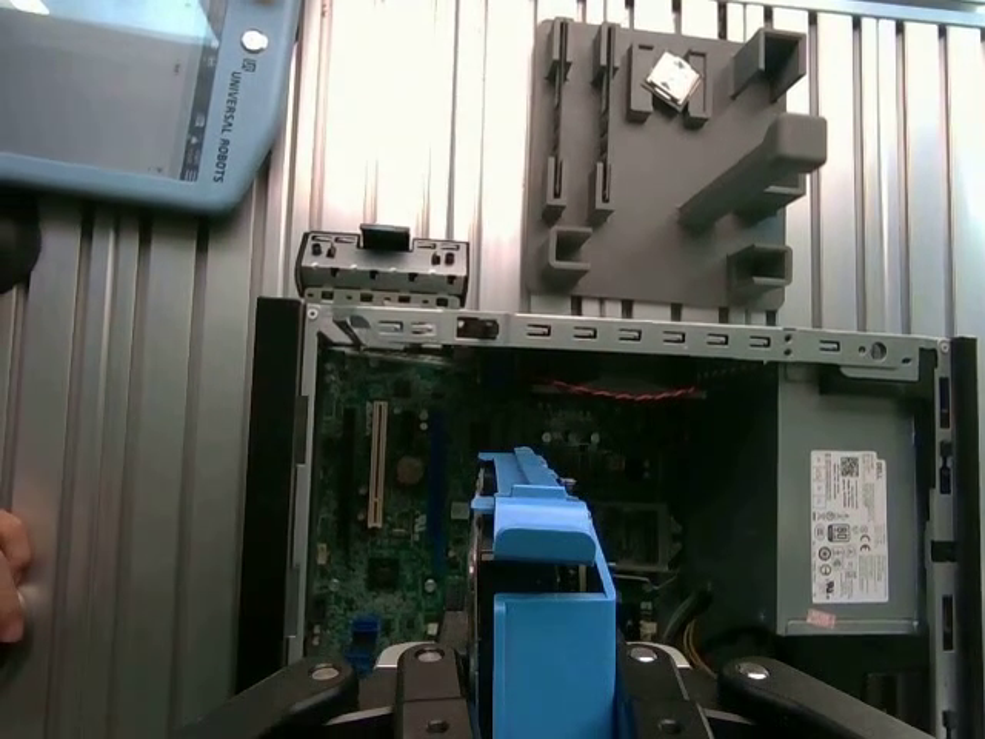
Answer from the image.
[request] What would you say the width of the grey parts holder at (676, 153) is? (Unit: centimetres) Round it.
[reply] Just about 20 centimetres.
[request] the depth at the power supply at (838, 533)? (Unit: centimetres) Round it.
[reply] Approximately 31 centimetres.
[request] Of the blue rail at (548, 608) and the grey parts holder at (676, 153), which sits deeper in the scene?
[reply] The grey parts holder sits farther back.
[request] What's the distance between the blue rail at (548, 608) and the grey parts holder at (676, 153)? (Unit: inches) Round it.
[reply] Around 18 inches, point to point.
